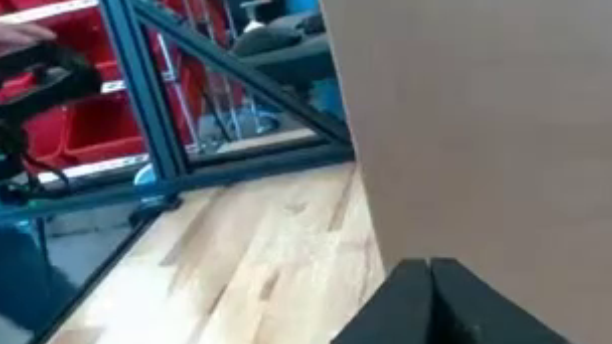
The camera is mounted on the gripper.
Which is at a greater distance from the camera, pixel (103, 242) or pixel (222, 165)?
Pixel (222, 165)
Tell me how far it is between pixel (482, 37) and pixel (162, 188). In mm, please.
690 millimetres
Out of pixel (528, 180) and pixel (162, 188), which is closer in?
Pixel (528, 180)
What's the distance to pixel (522, 43) from the camera position (mm)?
190 millimetres
camera to pixel (482, 37) distance pls
In mm, please.
193 millimetres
What's the as-the-crow-flies distance from pixel (103, 242) to pixel (522, 43) (mm)?
630 millimetres
Checking: how far is pixel (270, 242) from my camera right now (mm)?
615 millimetres
